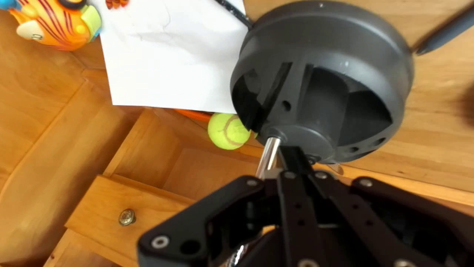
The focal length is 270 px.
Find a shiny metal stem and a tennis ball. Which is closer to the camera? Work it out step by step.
Shiny metal stem: at (269, 154), depth ≈ 23.8 cm
Tennis ball: at (229, 132), depth ≈ 37.9 cm
Compare the depths: 23.8 < 37.9
Closer: shiny metal stem
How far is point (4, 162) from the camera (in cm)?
39.9
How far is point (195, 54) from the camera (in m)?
0.333
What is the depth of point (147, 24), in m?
0.309
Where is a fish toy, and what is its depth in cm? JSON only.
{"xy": [59, 22], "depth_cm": 30.2}
